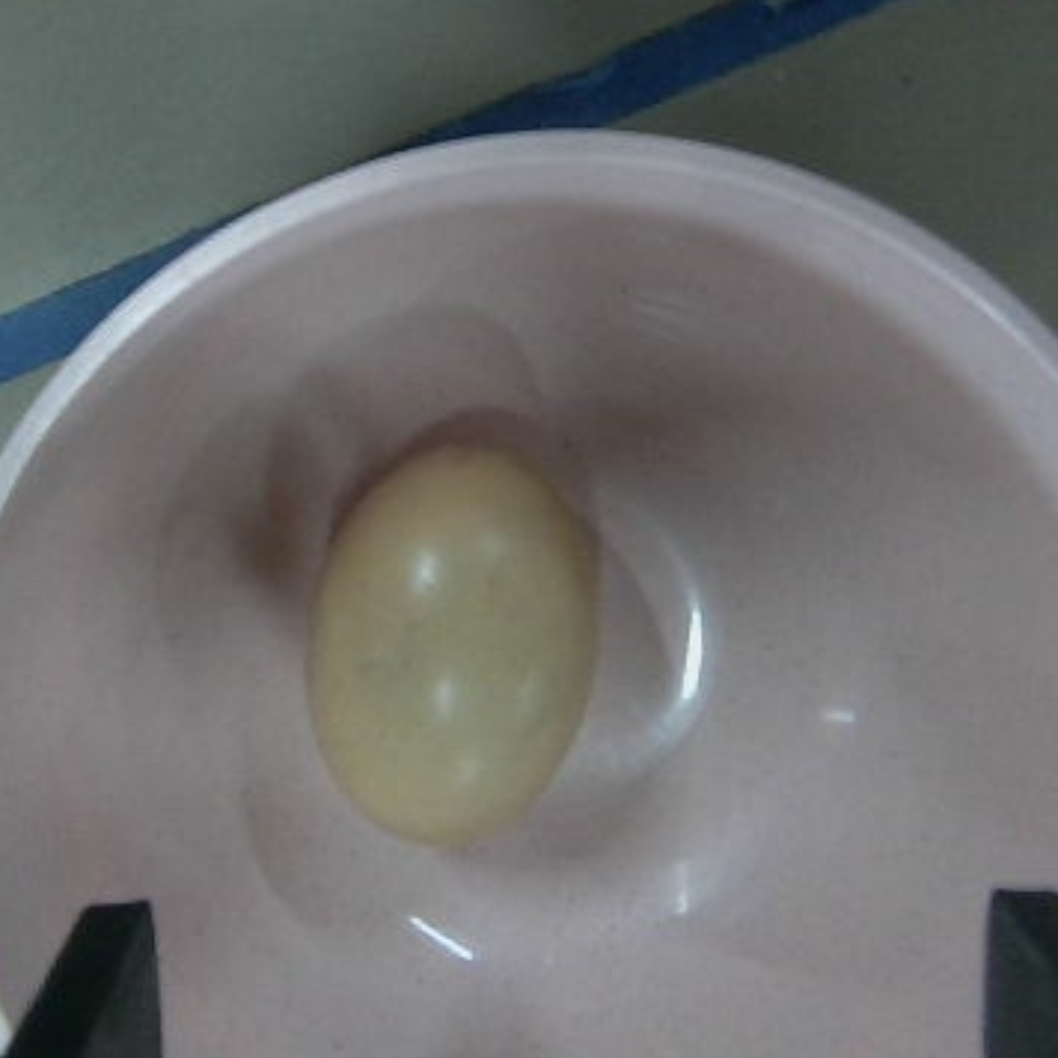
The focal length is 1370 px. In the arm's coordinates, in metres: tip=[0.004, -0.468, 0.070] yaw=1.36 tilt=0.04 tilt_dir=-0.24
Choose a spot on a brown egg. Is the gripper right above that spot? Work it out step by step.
Brown egg: pixel (450, 646)
Spot straight below the gripper: (540, 802)
Offset right in the picture ≈ -0.013 m
Offset up in the picture ≈ 0.024 m
Picture right, in the arm's axes = (cos(yaw), sin(yaw)) = (cos(1.36), sin(1.36)) = (0.209, 0.978)
Picture up, in the arm's axes = (-sin(yaw), cos(yaw)) = (-0.978, 0.209)
Move = offset right · picture right + offset up · picture up = -0.013 · (0.209, 0.978) + 0.024 · (-0.978, 0.209) = (-0.026, -0.008) m
Target = tip + move = (0.004, -0.468) + (-0.026, -0.008) = (-0.022, -0.476) m
Length of the move = √((-0.026)² + (-0.008)²) = 0.027 m
Lined up (within 0.02 m)? 0.027 ≥ 0.02, so no
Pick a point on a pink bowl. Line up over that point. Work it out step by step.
Pink bowl: pixel (922, 497)
Spot straight below the gripper: (540, 802)
Offset right in the picture ≈ 0.055 m
Offset up in the picture ≈ 0.043 m
Picture right, in the arm's axes = (cos(yaw), sin(yaw)) = (cos(1.36), sin(1.36)) = (0.209, 0.978)
Picture up, in the arm's axes = (-sin(yaw), cos(yaw)) = (-0.978, 0.209)
Move = offset right · picture right + offset up · picture up = 0.055 · (0.209, 0.978) + 0.043 · (-0.978, 0.209) = (-0.031, 0.063) m
Target = tip + move = (0.004, -0.468) + (-0.031, 0.063) = (-0.027, -0.405) m
Length of the move = √((-0.031)² + 0.063²) = 0.070 m
Lined up before moving (within 0.02 m)? 0.070 ≥ 0.02, so no
